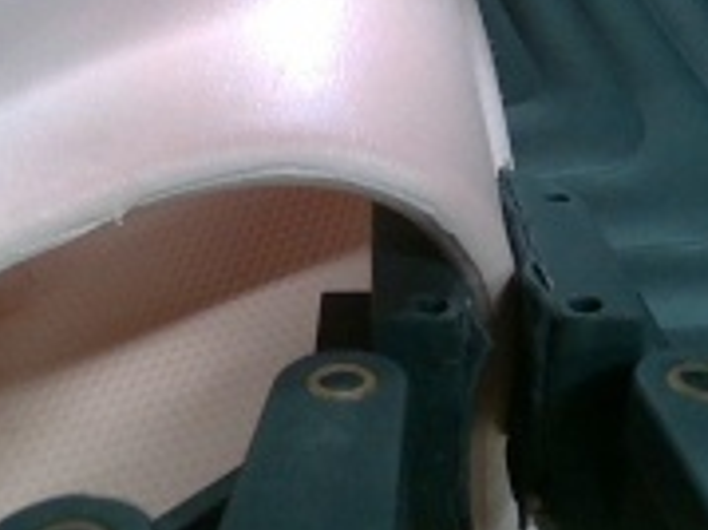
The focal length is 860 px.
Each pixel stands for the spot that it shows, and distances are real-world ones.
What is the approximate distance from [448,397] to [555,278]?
0.01m

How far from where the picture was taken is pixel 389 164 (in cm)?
8.6

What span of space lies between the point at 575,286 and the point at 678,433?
0.02 metres

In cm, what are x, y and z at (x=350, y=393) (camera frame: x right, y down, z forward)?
(0.0, 1.0, 7.1)

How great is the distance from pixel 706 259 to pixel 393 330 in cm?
14.4

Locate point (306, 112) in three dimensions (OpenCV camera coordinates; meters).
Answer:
(-0.005, -0.016, 0.089)

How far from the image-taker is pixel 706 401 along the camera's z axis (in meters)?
0.07

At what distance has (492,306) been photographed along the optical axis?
0.290 feet

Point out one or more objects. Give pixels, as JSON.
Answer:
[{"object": "pink slipper", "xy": [195, 21]}]

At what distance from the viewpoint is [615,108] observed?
21.8 cm

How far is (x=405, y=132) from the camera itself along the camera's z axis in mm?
90

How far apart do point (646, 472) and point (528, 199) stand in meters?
0.04

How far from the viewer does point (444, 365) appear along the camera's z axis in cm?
8.0

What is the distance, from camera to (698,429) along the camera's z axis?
2.52 inches

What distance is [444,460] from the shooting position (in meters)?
0.08
